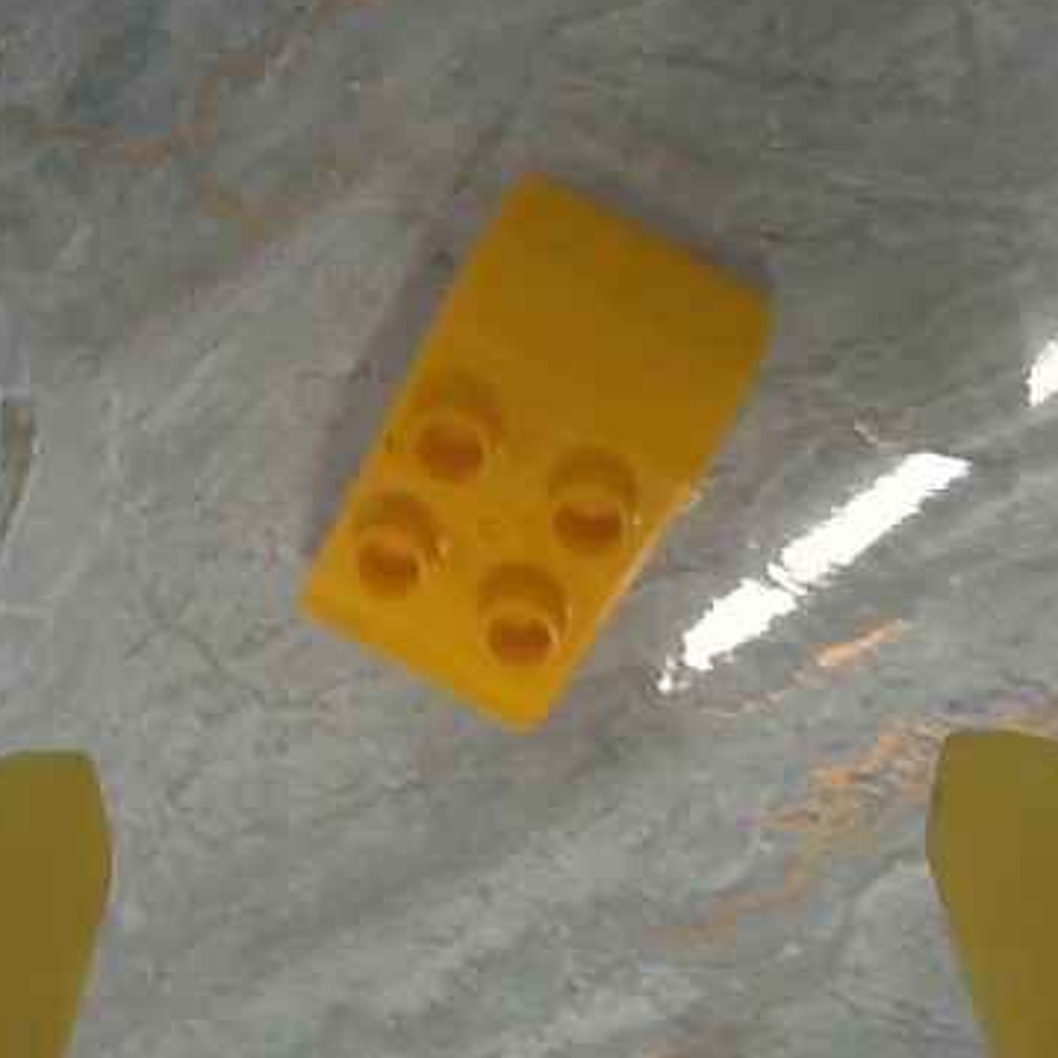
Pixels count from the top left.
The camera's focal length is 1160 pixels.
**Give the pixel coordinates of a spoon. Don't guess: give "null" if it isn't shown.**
null

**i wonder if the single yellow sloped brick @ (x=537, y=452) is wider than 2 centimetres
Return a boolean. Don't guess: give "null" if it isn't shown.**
True

